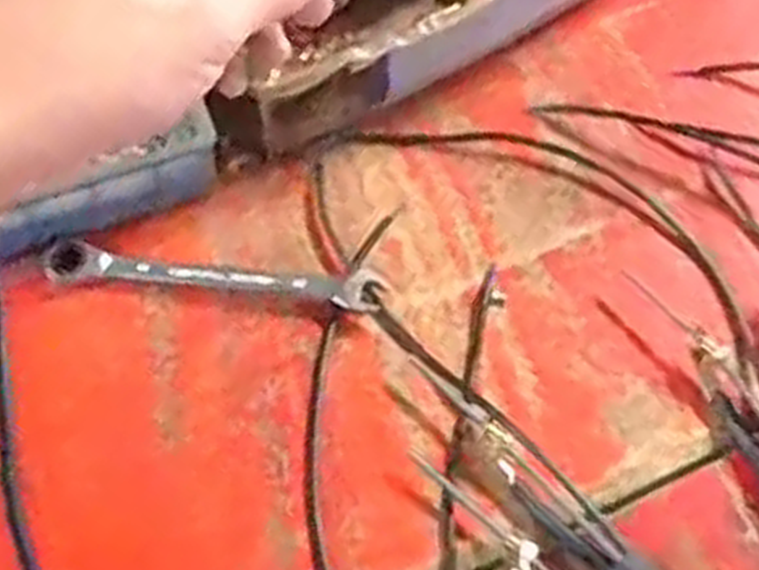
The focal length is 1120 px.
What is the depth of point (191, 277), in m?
0.50
